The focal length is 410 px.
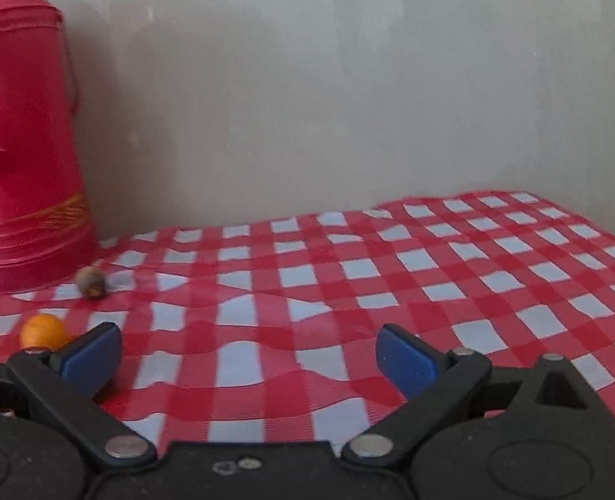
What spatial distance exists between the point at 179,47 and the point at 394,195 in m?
0.33

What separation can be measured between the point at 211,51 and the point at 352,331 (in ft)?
1.17

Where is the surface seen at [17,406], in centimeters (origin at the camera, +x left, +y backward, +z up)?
(6.3, -7.1, -3.6)

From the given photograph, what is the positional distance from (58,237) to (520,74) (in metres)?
0.62

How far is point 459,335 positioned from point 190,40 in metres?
0.42

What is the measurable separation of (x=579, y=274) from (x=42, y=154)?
0.52 m

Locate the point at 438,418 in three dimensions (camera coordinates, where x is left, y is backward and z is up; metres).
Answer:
(-0.024, -0.068, -0.030)

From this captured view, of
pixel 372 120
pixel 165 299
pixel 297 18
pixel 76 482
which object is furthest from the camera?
pixel 372 120

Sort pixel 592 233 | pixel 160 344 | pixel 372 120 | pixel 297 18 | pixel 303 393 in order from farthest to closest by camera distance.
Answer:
1. pixel 372 120
2. pixel 297 18
3. pixel 592 233
4. pixel 160 344
5. pixel 303 393

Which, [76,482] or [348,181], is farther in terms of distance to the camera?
[348,181]

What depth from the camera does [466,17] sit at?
458 millimetres

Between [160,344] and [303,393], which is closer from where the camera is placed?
[303,393]

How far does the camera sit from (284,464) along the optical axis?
56mm

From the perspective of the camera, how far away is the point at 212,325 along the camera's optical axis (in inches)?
11.66

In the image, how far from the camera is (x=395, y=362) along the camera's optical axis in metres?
0.12

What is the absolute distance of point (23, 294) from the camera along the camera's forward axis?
1.126 feet

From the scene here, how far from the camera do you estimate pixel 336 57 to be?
46.0cm

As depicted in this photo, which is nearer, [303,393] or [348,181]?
[303,393]

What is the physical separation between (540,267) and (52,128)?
485 mm

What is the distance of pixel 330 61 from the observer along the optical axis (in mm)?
461

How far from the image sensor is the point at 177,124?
0.46m

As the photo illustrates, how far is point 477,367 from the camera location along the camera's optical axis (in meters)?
0.09

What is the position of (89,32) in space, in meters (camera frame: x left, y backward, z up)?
(0.256, -0.400, 0.263)
